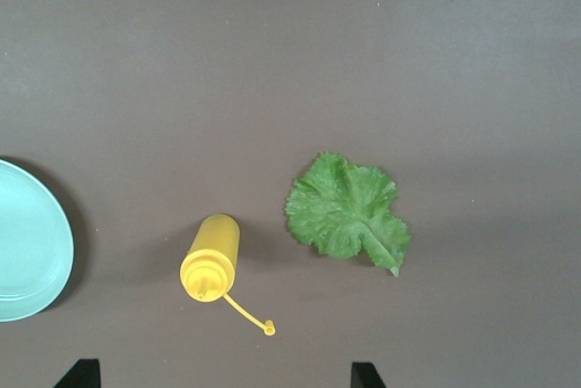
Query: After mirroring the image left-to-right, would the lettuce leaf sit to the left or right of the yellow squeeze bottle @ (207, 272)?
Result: Left.
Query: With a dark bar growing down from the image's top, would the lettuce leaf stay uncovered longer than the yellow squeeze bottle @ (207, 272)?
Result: No.
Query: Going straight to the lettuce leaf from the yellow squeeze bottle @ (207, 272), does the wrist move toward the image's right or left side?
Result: Right.
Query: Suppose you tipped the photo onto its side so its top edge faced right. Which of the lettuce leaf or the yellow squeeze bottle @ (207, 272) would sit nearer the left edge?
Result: The yellow squeeze bottle.
